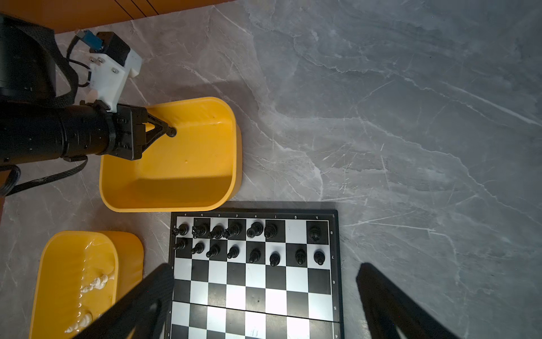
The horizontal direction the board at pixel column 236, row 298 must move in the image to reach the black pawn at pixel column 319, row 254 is right.
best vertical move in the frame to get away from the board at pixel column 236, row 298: up
